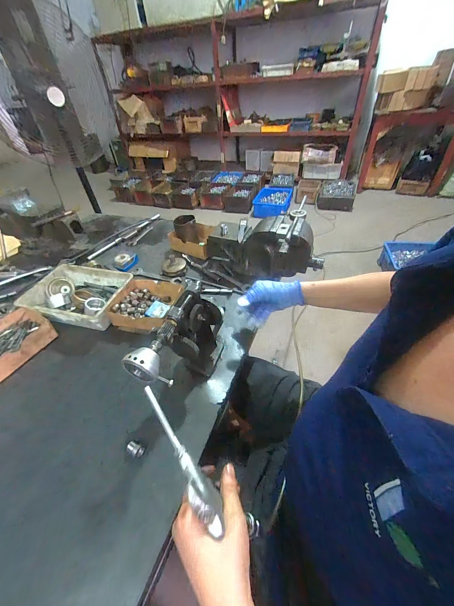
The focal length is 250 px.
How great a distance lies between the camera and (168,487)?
1.224ft

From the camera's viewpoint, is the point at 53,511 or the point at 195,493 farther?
the point at 53,511

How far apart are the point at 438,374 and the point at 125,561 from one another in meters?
0.429

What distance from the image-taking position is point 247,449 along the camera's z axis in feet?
1.810

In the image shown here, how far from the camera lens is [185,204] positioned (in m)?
2.652

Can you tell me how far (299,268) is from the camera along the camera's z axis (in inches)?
27.62

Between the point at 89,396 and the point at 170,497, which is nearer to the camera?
the point at 170,497

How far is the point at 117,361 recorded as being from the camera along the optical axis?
1.849 ft

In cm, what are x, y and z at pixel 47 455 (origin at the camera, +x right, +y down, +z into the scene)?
(-30.5, 25.9, 41.8)

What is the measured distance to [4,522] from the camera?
0.354 meters

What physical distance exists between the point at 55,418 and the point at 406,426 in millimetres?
567

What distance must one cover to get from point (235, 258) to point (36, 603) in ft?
2.322

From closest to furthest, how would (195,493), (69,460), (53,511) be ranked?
(195,493)
(53,511)
(69,460)

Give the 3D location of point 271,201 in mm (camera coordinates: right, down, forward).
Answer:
(455, -1031, 2497)

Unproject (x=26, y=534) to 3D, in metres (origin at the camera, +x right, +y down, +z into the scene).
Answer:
(-0.280, 0.323, 0.345)

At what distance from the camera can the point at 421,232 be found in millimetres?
2053

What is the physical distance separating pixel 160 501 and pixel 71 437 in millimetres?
203

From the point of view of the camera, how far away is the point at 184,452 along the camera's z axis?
273 mm

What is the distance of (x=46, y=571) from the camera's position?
0.317m

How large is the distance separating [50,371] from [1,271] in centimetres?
51.3

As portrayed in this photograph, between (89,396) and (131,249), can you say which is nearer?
(89,396)

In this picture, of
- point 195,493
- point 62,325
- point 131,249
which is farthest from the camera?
point 131,249

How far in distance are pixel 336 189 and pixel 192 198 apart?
1.516 meters
